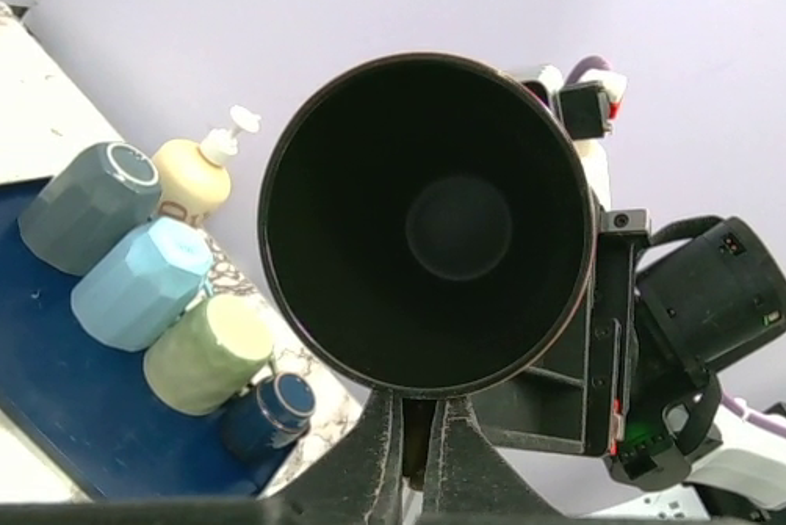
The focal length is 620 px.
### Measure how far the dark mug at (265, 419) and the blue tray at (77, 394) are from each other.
approx. 15.3 cm

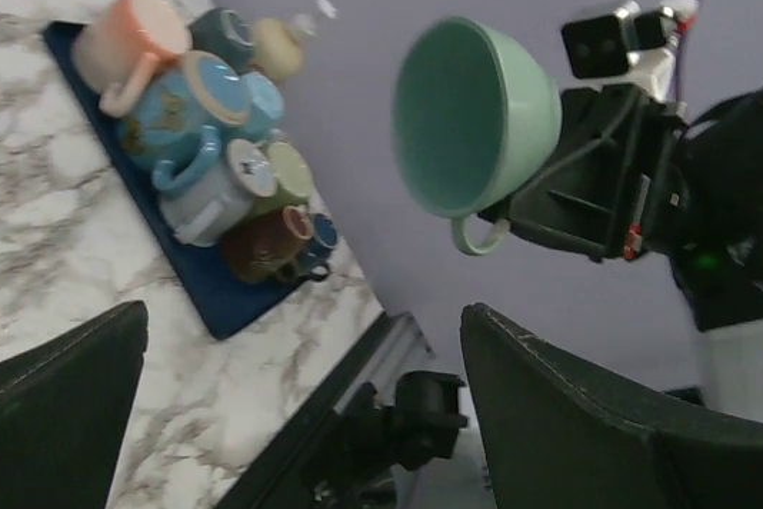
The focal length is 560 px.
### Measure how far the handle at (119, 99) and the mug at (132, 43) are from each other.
approx. 5.4 cm

